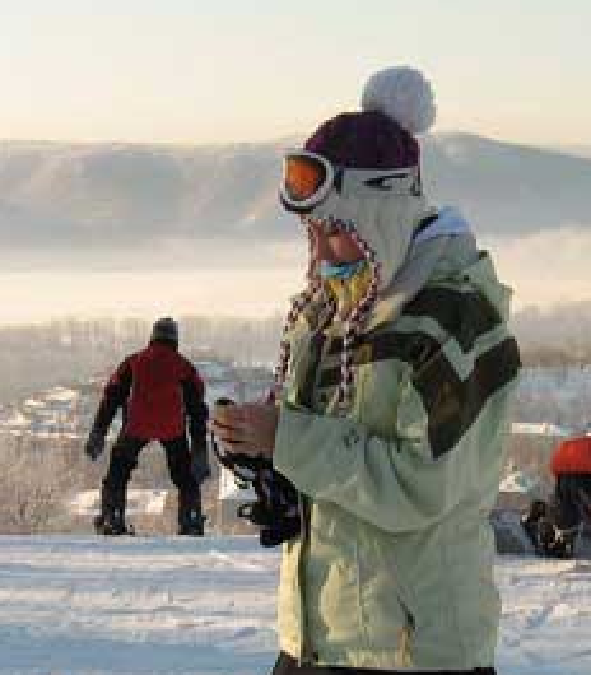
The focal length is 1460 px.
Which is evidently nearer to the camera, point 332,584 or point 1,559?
point 332,584

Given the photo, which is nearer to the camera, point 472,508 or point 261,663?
point 472,508

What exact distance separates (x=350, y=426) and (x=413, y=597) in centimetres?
32

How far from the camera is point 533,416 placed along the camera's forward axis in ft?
177

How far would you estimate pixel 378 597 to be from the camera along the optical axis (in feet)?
8.37

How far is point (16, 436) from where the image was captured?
56.5 metres

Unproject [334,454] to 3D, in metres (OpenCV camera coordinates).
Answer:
(0.07, 0.20, 2.50)

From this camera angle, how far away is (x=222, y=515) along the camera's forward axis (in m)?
50.6

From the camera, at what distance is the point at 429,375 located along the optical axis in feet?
8.17

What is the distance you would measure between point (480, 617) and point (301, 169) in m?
0.86

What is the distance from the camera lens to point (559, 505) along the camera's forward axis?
27.5 ft

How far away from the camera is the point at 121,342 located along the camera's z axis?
79.1 meters

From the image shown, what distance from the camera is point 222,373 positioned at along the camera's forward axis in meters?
11.0

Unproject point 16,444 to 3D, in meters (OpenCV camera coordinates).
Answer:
(-10.62, 4.09, 55.79)

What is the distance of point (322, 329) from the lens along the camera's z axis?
2.70 m

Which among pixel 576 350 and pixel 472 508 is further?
pixel 576 350

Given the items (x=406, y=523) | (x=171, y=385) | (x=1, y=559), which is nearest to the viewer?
(x=406, y=523)

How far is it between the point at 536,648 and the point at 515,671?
0.43m

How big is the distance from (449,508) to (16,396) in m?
68.8

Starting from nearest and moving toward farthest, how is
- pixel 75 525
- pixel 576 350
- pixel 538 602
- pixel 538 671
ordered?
pixel 538 671 → pixel 538 602 → pixel 75 525 → pixel 576 350

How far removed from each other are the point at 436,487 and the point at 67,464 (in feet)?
185

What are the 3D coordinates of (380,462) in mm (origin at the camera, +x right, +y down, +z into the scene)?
(146, 213, 2487)

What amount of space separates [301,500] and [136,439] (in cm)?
921
